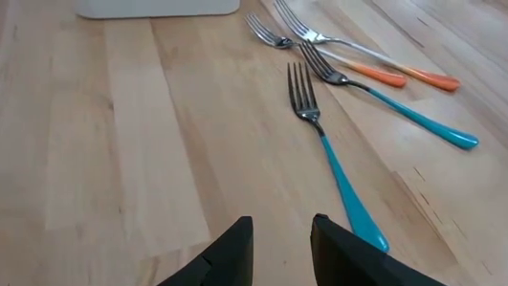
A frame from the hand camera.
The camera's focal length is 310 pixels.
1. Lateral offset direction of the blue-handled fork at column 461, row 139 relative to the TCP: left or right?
right
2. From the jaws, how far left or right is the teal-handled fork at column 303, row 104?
3.0 centimeters right
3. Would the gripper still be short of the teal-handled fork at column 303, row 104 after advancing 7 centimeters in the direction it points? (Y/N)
Y
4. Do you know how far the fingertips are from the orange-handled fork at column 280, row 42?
26.5 centimeters
